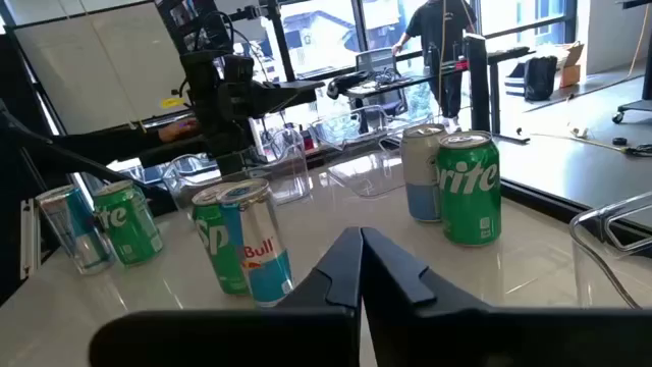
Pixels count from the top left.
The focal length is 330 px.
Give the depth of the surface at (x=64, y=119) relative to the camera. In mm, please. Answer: 1667 millimetres.
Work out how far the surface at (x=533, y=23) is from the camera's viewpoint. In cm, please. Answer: 399.7 centimetres.
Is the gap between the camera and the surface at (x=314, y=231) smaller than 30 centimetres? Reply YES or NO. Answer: NO.
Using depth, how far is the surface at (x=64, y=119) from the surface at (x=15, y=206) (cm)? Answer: 131.3 centimetres.
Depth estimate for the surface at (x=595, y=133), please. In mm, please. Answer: 3118 millimetres.
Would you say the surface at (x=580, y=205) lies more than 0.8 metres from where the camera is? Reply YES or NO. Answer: NO.
